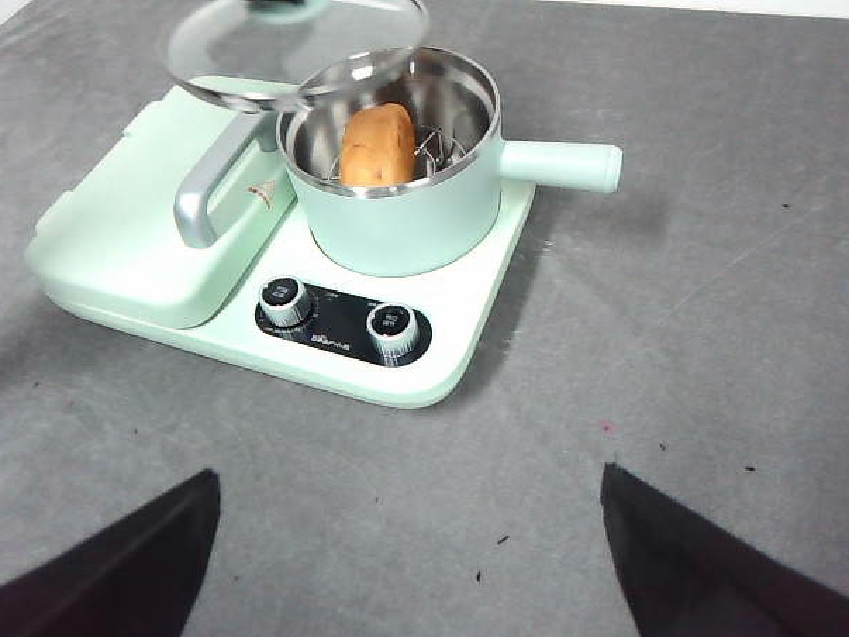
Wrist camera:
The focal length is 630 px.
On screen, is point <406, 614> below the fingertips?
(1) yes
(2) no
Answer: 1
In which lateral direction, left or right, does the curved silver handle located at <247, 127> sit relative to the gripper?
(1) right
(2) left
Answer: 2
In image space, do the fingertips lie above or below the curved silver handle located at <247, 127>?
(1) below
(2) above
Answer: 1
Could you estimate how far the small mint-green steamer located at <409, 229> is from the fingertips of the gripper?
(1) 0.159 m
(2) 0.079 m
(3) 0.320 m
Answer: 3
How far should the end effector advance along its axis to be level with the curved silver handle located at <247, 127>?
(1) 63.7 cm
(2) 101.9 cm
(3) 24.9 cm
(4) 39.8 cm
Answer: 4
